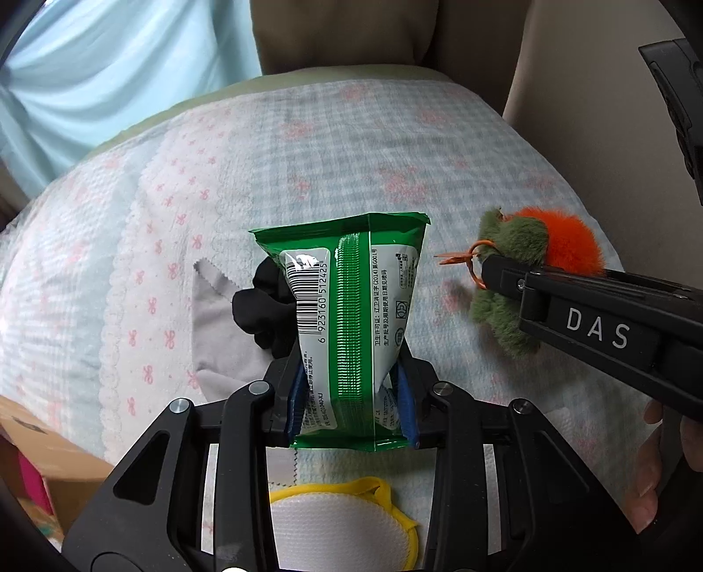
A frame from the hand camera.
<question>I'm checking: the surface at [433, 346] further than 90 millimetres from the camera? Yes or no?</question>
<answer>Yes.</answer>
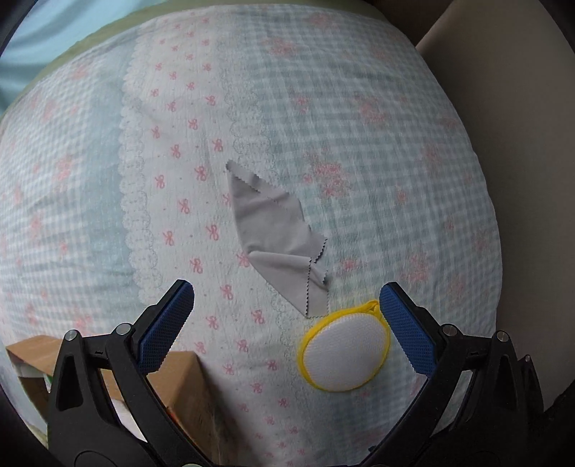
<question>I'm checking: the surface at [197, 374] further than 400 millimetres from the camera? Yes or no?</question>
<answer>No.</answer>
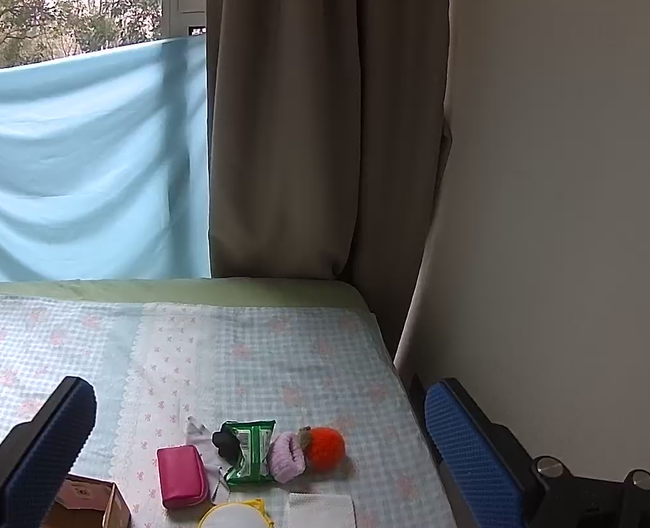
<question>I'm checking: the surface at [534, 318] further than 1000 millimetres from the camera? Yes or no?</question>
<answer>No.</answer>
